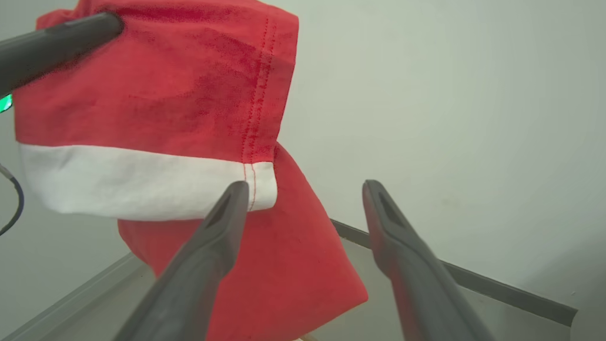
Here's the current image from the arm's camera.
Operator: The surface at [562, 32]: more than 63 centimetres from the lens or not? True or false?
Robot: false
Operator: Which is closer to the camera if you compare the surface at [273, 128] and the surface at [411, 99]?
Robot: The surface at [273, 128], it seems.
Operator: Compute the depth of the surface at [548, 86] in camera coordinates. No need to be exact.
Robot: I'd estimate 38 centimetres.
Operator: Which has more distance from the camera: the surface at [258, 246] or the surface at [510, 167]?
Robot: I'd go with the surface at [510, 167].
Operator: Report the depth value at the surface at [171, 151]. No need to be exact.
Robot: About 14 centimetres from the camera.
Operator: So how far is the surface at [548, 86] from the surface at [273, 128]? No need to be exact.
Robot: Somewhere around 43 centimetres.
